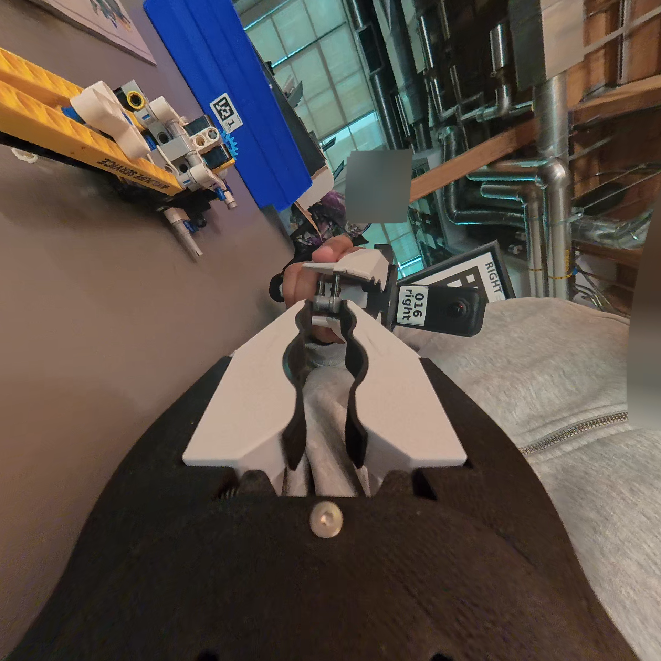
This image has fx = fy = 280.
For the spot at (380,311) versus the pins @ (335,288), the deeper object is the spot at (380,311).
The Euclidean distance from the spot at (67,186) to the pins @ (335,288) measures 0.128 meters.
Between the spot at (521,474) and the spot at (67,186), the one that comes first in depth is the spot at (521,474).
